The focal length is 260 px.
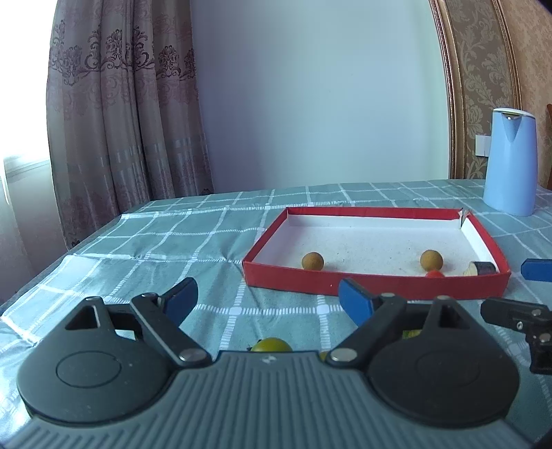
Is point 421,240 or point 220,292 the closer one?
point 220,292

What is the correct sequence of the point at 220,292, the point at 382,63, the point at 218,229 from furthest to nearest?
the point at 382,63 → the point at 218,229 → the point at 220,292

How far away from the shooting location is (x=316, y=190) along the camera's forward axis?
64.9 centimetres

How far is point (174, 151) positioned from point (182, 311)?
1227mm

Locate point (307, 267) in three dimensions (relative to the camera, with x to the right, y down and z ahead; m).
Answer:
(0.046, 0.058, 0.297)

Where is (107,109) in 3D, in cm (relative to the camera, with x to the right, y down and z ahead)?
(-58.8, -39.7, 74.1)

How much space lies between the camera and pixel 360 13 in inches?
33.36

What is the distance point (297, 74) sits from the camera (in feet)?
3.514

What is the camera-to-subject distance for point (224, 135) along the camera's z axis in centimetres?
130.7

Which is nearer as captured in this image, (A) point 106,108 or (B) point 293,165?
(A) point 106,108

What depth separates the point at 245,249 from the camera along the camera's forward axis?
0.388 meters

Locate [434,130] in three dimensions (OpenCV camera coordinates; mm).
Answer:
(741, -392, 931)

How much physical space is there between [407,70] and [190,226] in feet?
3.568

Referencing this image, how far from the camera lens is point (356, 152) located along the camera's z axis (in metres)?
1.117

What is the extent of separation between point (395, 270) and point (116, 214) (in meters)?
0.926

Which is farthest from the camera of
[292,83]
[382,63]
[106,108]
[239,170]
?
[239,170]

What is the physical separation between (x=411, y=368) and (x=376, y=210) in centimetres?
37.8

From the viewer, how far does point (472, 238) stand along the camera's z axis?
0.982ft

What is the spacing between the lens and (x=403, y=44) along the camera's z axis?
2.738 feet

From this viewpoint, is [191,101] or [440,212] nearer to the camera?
[440,212]

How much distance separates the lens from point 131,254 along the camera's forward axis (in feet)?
1.321

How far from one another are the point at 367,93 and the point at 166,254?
1.054 metres

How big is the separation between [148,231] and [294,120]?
2.984ft
